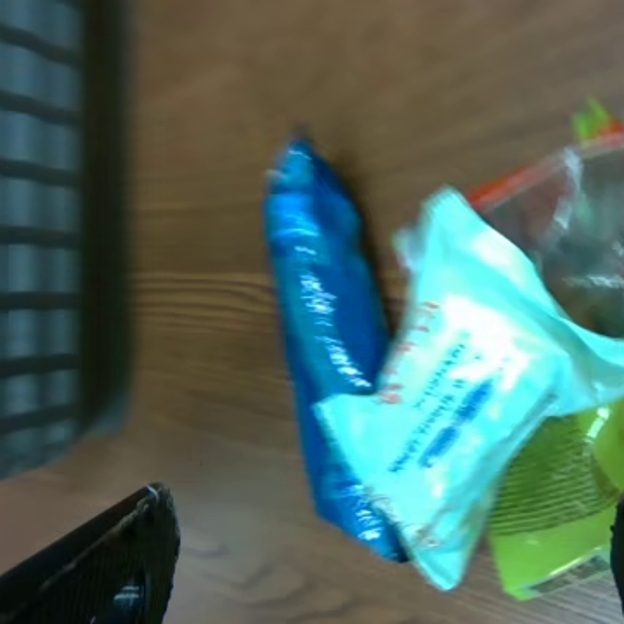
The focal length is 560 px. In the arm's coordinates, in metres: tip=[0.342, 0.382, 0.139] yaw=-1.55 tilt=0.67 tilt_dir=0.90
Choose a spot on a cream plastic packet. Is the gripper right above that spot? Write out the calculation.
Cream plastic packet: pixel (494, 366)
Spot straight below the gripper: (539, 423)
Gap right in the picture ≈ -0.012 m
Gap up in the picture ≈ 0.017 m
Picture right, in the arm's axes = (cos(yaw), sin(yaw)) = (cos(-1.55), sin(-1.55)) = (0.021, -1.000)
Picture up, in the arm's axes = (-sin(yaw), cos(yaw)) = (1.000, 0.021)
Move = gap right × picture right + gap up × picture up = -0.012 × (0.021, -1.000) + 0.017 × (1.000, 0.021) = (0.017, 0.012) m
Target = tip + move = (0.342, 0.382) + (0.017, 0.012) = (0.359, 0.394) m
Distance to move = √(0.017² + 0.012²) = 0.021 m
Lined up (within 0.02 m)? 0.021 ≥ 0.02, so no
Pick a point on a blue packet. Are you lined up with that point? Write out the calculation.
Blue packet: pixel (330, 300)
Spot straight below the gripper: (539, 423)
Gap right in the picture ≈ -0.104 m
Gap up in the picture ≈ 0.035 m
Picture right, in the arm's axes = (cos(yaw), sin(yaw)) = (cos(-1.55), sin(-1.55)) = (0.021, -1.000)
Picture up, in the arm's axes = (-sin(yaw), cos(yaw)) = (1.000, 0.021)
Move = gap right × picture right + gap up × picture up = -0.104 × (0.021, -1.000) + 0.035 × (1.000, 0.021) = (0.033, 0.105) m
Target = tip + move = (0.342, 0.382) + (0.033, 0.105) = (0.375, 0.487) m
Distance to move = √(0.033² + 0.105²) = 0.110 m
Lined up (within 0.02 m)? 0.110 ≥ 0.02, so no
